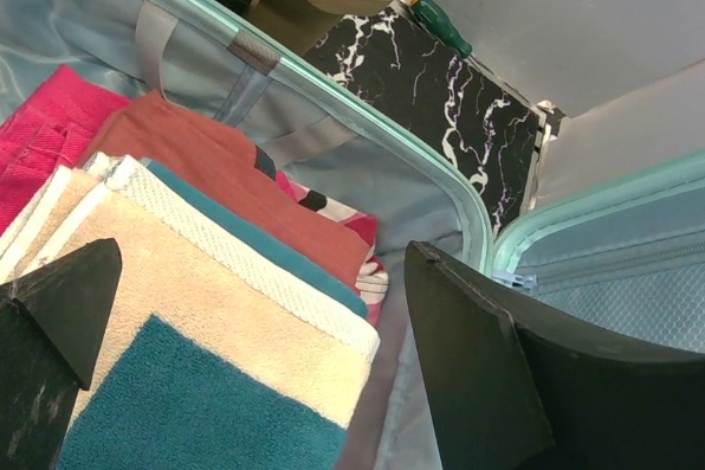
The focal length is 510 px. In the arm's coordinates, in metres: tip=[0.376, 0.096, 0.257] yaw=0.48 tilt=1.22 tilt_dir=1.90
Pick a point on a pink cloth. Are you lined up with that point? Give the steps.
Pink cloth: at (41, 139)
Going straight down, the gripper lands at: (186, 290)
Offset right in the picture ~ -0.071 m
Offset up in the picture ~ 0.082 m
Picture right, in the arm's axes = (cos(yaw), sin(yaw)) = (cos(0.48), sin(0.48)) = (0.887, 0.462)
Picture up, in the arm's axes = (-sin(yaw), cos(yaw)) = (-0.462, 0.887)
Move = offset right * picture right + offset up * picture up = -0.071 * (0.887, 0.462) + 0.082 * (-0.462, 0.887) = (-0.101, 0.040) m
Target = tip + move = (0.376, 0.096) + (-0.101, 0.040) = (0.275, 0.136) m
Length of the move = sqrt((-0.101)**2 + 0.040**2) = 0.109 m
Lined up (within 0.02 m)? 0.109 >= 0.02, so no
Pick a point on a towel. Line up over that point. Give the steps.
Towel: at (153, 132)
Going straight down, the gripper lands at: (186, 290)
Offset right in the picture ~ -0.016 m
Offset up in the picture ~ 0.091 m
Picture right, in the arm's axes = (cos(yaw), sin(yaw)) = (cos(0.48), sin(0.48)) = (0.887, 0.462)
Picture up, in the arm's axes = (-sin(yaw), cos(yaw)) = (-0.462, 0.887)
Move = offset right * picture right + offset up * picture up = -0.016 * (0.887, 0.462) + 0.091 * (-0.462, 0.887) = (-0.056, 0.073) m
Target = tip + move = (0.376, 0.096) + (-0.056, 0.073) = (0.320, 0.169) m
Length of the move = sqrt((-0.056)**2 + 0.073**2) = 0.092 m
Lined up to begin with (within 0.02 m)? 0.092 >= 0.02, so no
